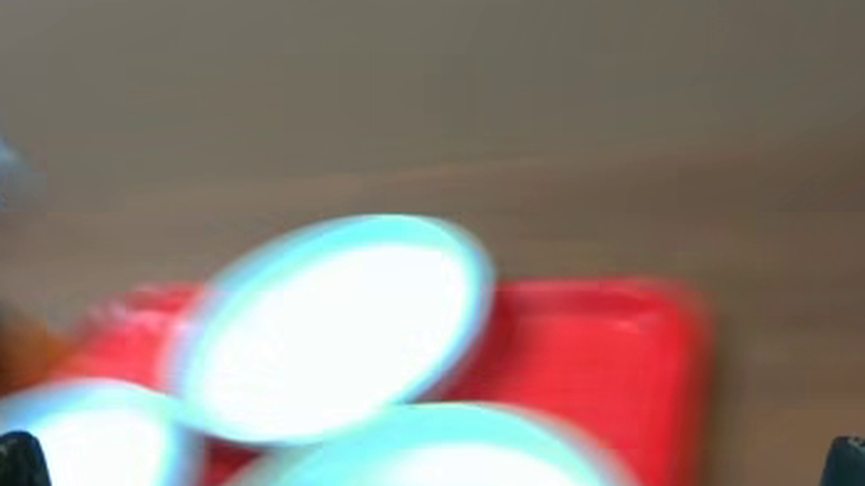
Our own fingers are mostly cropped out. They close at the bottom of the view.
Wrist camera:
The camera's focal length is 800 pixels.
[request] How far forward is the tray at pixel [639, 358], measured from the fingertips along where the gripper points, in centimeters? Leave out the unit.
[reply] 24.4
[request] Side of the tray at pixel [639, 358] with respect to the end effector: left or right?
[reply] right
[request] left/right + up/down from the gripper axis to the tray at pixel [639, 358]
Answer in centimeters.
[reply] 9.7 right, then 16.7 down
